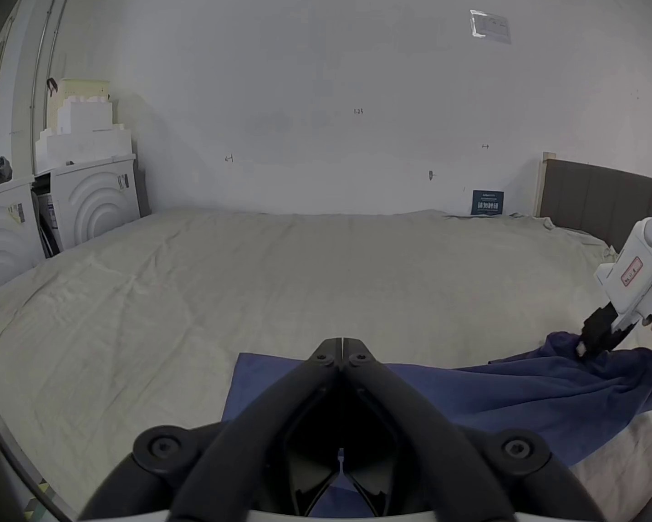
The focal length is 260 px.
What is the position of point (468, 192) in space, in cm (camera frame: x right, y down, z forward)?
(67.7, -31.2, 106.9)

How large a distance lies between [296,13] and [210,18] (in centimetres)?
49.1

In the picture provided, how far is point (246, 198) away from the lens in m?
1.237

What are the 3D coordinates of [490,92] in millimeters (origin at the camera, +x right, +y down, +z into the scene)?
(760, -761, 853)

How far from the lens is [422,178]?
1078 mm

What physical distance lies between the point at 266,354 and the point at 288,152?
98.6cm

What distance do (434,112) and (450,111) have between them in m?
0.076

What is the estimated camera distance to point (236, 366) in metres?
0.345

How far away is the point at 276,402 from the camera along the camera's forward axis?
70 mm

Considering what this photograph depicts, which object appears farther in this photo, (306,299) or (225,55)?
(225,55)

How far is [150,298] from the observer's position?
48.4 cm

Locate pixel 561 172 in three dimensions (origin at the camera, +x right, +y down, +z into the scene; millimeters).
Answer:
(1013, -346, 753)

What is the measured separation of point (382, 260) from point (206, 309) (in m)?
0.430

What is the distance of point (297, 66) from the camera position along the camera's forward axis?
941 millimetres

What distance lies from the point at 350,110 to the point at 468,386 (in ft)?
3.625

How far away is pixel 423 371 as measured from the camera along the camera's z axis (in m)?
0.296

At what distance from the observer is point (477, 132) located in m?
0.946

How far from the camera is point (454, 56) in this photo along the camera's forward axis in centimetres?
81.4

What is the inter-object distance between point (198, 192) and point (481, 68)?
1.576m

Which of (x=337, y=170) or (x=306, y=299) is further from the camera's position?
(x=337, y=170)

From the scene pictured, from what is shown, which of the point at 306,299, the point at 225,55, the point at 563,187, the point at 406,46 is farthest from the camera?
the point at 225,55

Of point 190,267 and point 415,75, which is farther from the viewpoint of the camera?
point 415,75

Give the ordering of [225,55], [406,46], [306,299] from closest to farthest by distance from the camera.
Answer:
[306,299]
[406,46]
[225,55]
